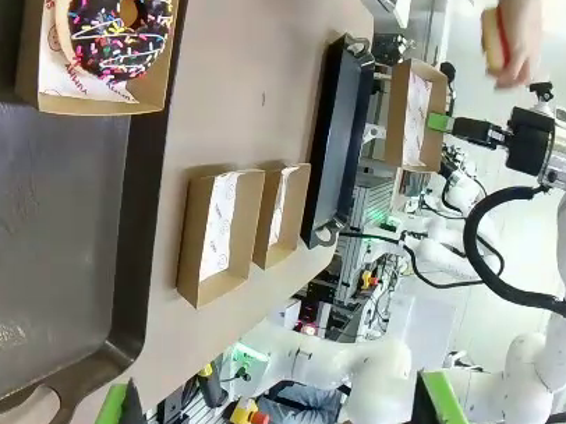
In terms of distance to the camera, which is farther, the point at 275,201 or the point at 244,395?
the point at 244,395

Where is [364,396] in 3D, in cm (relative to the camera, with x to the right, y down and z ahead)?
(17.6, 39.4, 102.2)

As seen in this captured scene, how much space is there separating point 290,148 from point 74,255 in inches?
17.88

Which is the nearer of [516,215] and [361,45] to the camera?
[361,45]

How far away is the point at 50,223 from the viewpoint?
0.328 meters

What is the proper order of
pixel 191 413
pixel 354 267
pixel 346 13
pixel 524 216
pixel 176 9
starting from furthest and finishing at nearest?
pixel 524 216, pixel 354 267, pixel 191 413, pixel 346 13, pixel 176 9

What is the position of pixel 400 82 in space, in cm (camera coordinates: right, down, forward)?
(14.6, -16.1, 60.3)

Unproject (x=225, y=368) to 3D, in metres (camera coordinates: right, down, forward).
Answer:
(-0.125, 0.339, 1.051)

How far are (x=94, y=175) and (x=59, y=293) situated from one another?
9.3 centimetres

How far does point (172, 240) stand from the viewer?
498 mm

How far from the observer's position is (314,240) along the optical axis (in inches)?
37.08

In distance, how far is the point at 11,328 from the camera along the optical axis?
308 millimetres

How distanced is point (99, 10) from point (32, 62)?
5.4 cm

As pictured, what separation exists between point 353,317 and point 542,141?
233.2cm

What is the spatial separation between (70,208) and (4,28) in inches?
5.54

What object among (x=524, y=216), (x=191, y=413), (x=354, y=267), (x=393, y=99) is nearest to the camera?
(x=393, y=99)

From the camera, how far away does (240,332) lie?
0.729m

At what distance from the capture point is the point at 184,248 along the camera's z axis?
516mm

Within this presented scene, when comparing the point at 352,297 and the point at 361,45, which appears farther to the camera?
the point at 352,297

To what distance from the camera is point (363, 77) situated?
1.078 metres

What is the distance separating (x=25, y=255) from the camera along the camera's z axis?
1.023 ft

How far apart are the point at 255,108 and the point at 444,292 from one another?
2584 mm

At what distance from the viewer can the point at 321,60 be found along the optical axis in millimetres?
807
